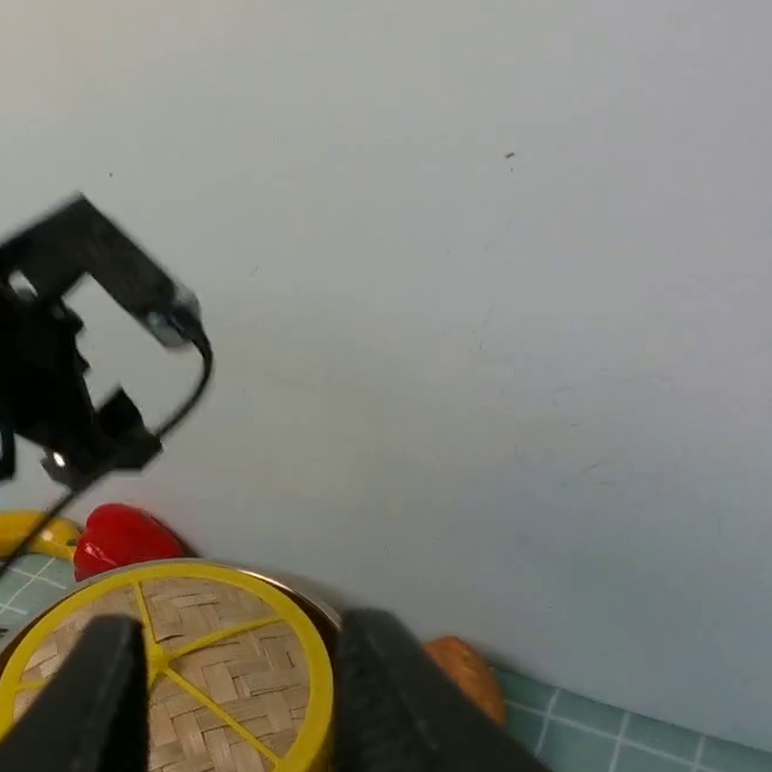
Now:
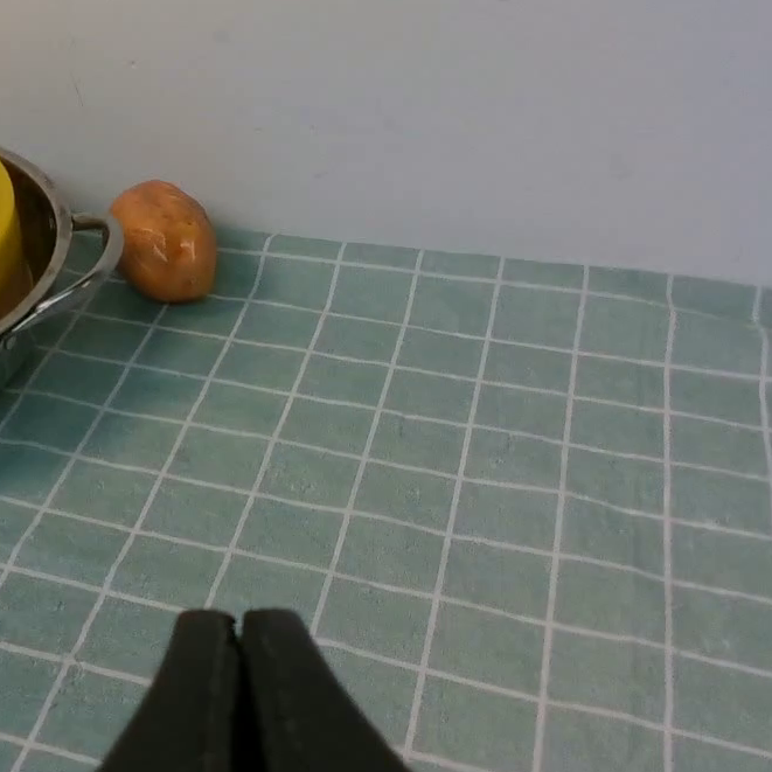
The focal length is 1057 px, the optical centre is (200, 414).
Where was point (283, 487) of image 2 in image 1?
out of view
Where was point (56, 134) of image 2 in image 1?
[364, 577]
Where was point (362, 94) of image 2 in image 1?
[652, 613]
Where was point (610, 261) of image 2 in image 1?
out of view
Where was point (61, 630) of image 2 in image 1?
out of view
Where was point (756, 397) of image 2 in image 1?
out of view
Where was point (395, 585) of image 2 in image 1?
out of view
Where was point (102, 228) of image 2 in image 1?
hidden
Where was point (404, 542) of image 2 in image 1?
out of view
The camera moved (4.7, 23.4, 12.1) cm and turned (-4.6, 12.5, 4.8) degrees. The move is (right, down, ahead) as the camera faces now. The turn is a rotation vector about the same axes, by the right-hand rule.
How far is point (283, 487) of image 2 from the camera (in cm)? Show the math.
In image 1: out of view, so can't triangulate
Depth ≈ 51.1 cm
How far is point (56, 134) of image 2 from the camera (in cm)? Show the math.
In image 1: (364, 577)
Lens distortion: small
Corrected for the turn = (364, 577) rotated by (4.6, -12.5, -4.8) degrees = (141, 485)
Disparity in y = 485 − 134 = 351 px
Pixels from centre = 485 − 414 = 71 px
Depth = (focal length × move down − pixels from centre × move ahead) / disparity = (1057 × 23.4 − 71 × 12.1) / 351 = (24733.8 − 859.1) / 351 = 23874.7 / 351 = 68.0 cm
